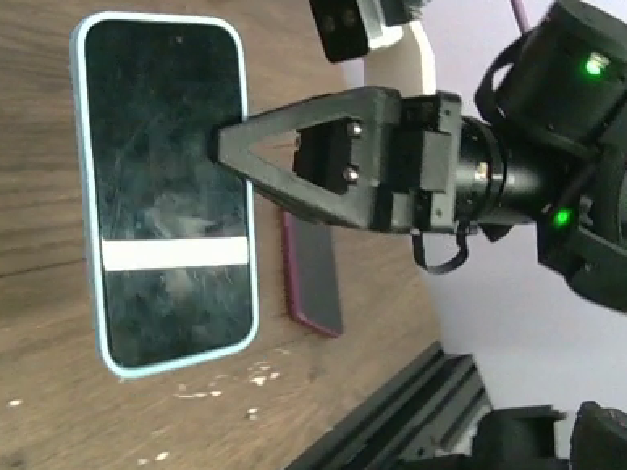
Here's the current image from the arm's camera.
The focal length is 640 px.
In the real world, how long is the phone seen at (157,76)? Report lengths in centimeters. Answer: close to 14.9 centimeters
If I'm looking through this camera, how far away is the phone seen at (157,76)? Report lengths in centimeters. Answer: 26.2 centimeters.
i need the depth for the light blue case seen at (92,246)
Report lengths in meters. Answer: Somewhere near 0.252 meters.
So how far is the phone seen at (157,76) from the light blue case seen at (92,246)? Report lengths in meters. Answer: 0.074 meters
